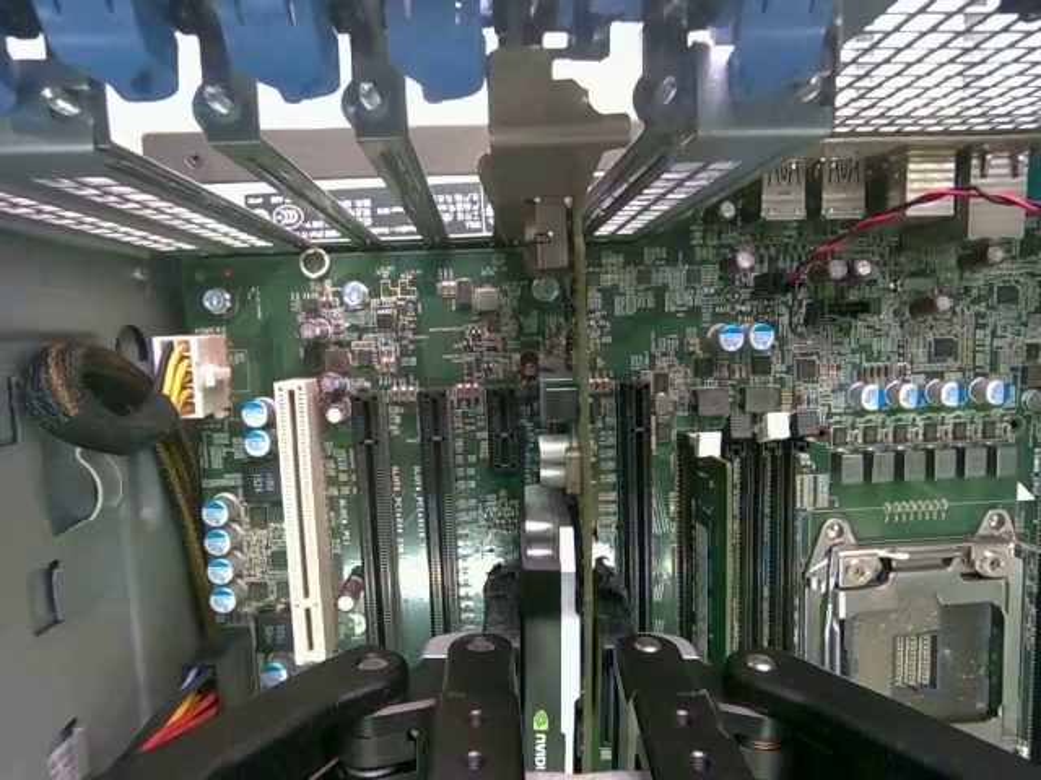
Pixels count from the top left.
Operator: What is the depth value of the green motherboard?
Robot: Approx. 20.2 centimeters
